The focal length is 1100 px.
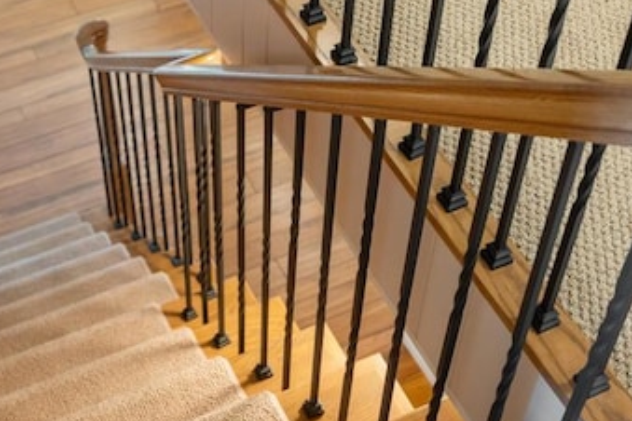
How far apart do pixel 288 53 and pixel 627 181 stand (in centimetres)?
74

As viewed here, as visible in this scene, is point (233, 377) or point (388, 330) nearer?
point (233, 377)

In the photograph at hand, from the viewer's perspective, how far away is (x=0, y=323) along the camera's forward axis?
3.36m

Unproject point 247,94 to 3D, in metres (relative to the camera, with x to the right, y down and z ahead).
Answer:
(-0.11, -0.19, 1.74)

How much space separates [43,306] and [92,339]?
0.52 meters

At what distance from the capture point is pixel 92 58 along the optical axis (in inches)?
133

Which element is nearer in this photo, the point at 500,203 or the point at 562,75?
the point at 562,75

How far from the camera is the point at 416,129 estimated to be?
1.71 metres

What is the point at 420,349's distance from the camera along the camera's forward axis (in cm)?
192

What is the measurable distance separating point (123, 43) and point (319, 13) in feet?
13.1

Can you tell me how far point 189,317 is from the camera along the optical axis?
308 centimetres

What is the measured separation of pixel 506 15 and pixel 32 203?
3587mm

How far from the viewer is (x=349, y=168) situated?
6.68 ft

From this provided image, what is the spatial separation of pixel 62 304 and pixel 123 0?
3.00 m

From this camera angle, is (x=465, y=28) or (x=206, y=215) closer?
(x=465, y=28)

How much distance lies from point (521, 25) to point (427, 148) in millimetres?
511

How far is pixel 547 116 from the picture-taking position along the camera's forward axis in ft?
3.37

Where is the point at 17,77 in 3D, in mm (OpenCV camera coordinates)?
(-1550, -691, 5602)

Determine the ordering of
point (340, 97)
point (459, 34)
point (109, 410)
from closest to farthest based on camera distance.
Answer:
point (340, 97)
point (459, 34)
point (109, 410)

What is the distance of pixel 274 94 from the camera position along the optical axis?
1.64 meters

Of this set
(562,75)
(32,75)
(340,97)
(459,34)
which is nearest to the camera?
(562,75)

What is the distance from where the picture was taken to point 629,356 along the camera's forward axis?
1.45 metres

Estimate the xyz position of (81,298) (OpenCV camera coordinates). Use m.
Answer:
(-0.74, 0.28, 3.42)
